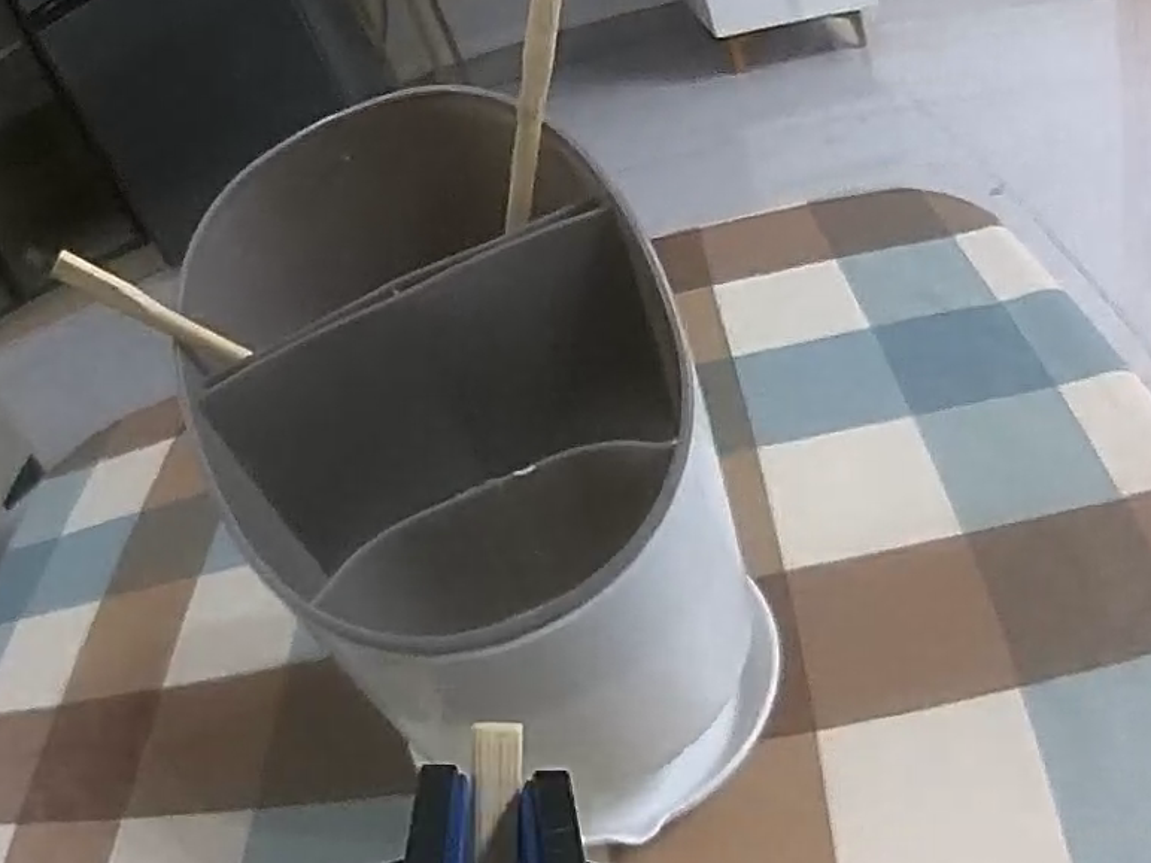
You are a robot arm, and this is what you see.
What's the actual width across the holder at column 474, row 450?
10.1 centimeters

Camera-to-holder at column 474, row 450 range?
22.8 centimeters

